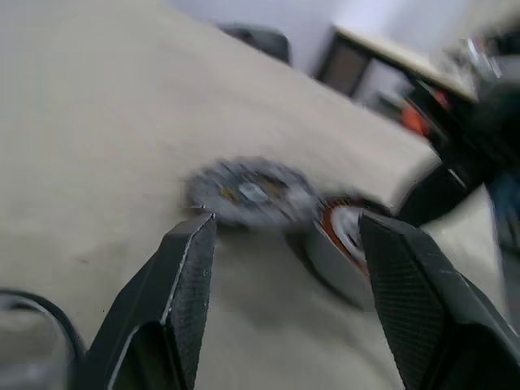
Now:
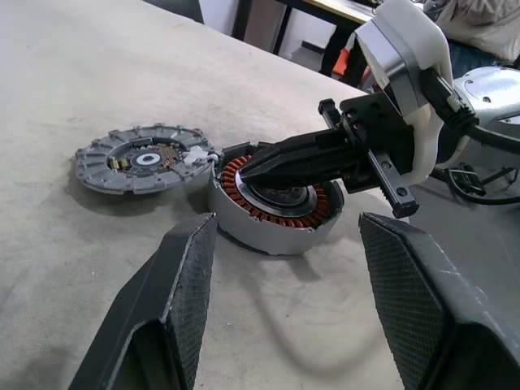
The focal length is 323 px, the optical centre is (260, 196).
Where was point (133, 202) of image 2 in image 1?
[236, 230]
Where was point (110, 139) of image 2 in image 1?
[221, 168]
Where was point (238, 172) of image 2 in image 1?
[338, 221]
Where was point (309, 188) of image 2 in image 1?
hidden
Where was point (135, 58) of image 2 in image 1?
[238, 94]
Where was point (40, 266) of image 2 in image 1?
hidden
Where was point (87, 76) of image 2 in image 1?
[199, 106]
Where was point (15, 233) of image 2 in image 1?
[139, 240]
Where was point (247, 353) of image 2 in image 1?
out of view
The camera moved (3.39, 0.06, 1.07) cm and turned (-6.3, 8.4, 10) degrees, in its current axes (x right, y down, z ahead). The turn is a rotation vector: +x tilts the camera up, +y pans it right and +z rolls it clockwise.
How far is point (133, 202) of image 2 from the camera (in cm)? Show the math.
In image 1: (236, 230)
Lens distortion: small
Without the rotation = (236, 230) rotated by (6.3, -8.4, -10) degrees = (191, 203)
Disparity in x = 191 − 133 = 58 px
Pixels from centre = 191 − 260 = -69 px
Depth = (focal length × move right − pixels from centre × move ahead) / disparity = (323 × 3.39 − (-69) × 1.07) / 58 = (1094.97 − (-73.83)) / 58 = 1168.8 / 58 = 20.2 cm
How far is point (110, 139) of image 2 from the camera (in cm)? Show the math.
In image 1: (221, 168)
Lens distortion: small
Without the rotation = (221, 168) rotated by (6.3, -8.4, -10) degrees = (163, 142)
Disparity in x = 163 − 110 = 53 px
Pixels from centre = 163 − 260 = -97 px
Depth = (focal length × move right − pixels from centre × move ahead) / disparity = (323 × 3.39 − (-97) × 1.07) / 53 = (1094.97 − (-103.79)) / 53 = 1198.76 / 53 = 22.6 cm
